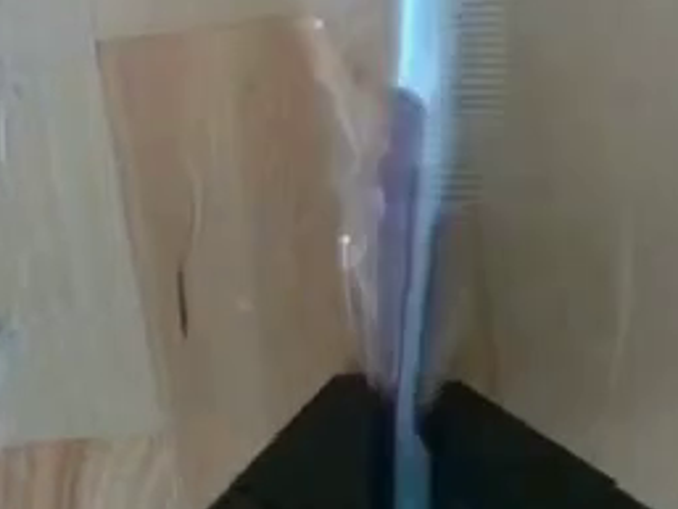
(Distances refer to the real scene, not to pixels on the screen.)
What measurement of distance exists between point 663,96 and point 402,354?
0.04 meters

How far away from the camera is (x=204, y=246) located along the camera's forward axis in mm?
101

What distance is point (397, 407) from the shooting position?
0.10 metres

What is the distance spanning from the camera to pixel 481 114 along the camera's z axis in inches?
3.94

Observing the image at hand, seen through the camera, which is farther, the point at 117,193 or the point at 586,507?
the point at 117,193

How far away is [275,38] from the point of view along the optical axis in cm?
9.7

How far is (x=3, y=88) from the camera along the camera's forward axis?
9.6cm

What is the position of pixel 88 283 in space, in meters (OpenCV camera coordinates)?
(-0.030, 0.003, 0.101)

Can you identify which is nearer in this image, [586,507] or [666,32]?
[586,507]

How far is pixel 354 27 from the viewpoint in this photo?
97 mm

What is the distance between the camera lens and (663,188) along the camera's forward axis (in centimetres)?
10.3

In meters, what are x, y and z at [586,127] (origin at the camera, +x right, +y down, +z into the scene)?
(0.029, -0.015, 0.101)

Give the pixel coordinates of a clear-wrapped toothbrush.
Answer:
[407, 127]

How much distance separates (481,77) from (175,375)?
0.166ft

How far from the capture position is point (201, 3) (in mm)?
96

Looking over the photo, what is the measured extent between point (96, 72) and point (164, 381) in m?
0.04
